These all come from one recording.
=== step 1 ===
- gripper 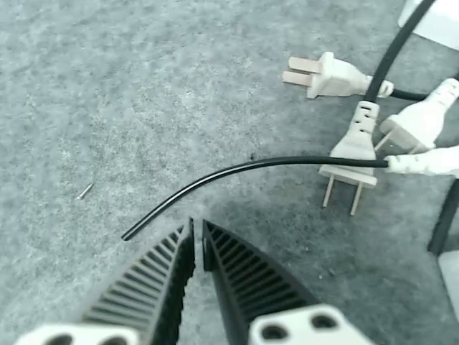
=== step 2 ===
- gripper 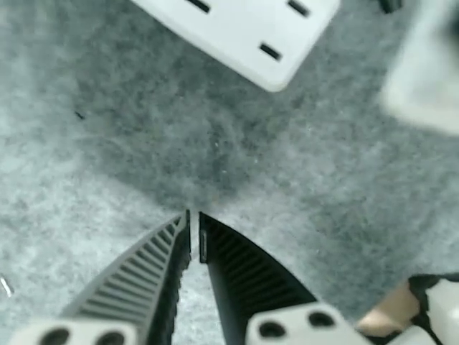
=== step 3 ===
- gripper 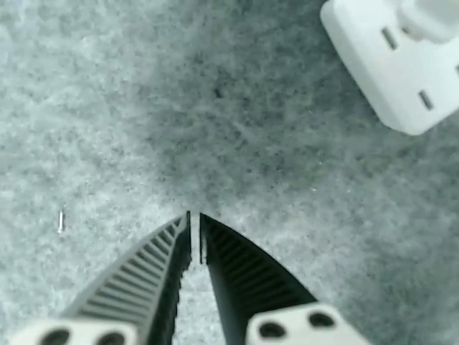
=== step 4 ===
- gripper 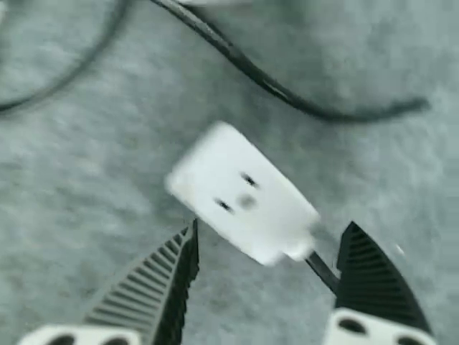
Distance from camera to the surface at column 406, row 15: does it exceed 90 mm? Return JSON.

{"value": true}

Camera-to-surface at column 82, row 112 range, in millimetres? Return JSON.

{"value_mm": 113}

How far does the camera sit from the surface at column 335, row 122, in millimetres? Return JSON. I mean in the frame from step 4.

{"value_mm": 127}

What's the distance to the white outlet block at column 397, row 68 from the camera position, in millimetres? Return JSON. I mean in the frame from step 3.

{"value_mm": 94}

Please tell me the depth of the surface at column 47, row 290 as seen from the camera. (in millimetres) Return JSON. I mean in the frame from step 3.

{"value_mm": 150}

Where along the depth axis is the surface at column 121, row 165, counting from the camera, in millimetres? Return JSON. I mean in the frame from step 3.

{"value_mm": 130}

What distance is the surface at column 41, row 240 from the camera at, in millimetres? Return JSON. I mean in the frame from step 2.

{"value_mm": 130}

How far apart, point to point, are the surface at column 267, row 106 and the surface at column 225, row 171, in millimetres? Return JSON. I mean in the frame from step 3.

{"value_mm": 30}

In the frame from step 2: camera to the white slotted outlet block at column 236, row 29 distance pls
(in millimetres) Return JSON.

{"value_mm": 83}

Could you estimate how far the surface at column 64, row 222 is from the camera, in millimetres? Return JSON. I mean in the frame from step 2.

{"value_mm": 127}

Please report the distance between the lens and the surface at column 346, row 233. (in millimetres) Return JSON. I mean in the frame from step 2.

{"value_mm": 134}

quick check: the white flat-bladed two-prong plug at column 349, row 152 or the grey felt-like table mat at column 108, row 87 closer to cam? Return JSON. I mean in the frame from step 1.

{"value": "white flat-bladed two-prong plug"}

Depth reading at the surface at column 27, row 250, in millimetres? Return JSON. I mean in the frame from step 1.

{"value_mm": 160}

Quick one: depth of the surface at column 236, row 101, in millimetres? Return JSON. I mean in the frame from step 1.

{"value_mm": 173}

